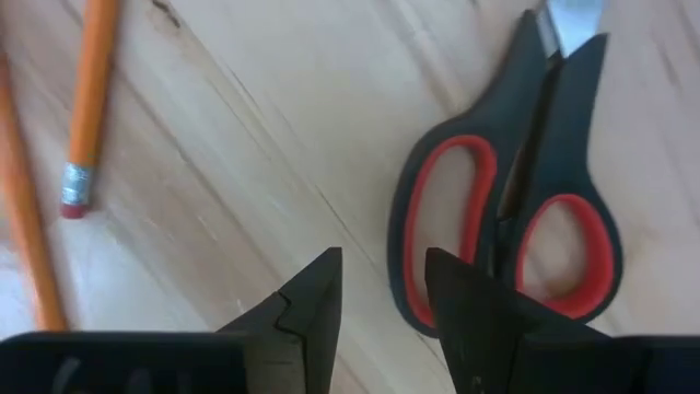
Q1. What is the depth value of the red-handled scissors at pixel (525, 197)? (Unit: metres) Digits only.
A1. 0.112

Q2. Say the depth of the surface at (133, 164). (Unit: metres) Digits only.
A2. 0.120

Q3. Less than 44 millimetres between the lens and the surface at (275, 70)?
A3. No

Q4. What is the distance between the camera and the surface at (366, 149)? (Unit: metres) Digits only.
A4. 0.115

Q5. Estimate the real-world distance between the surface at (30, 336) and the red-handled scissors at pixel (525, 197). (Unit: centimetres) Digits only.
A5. 11.6

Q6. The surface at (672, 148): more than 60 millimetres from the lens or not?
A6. Yes

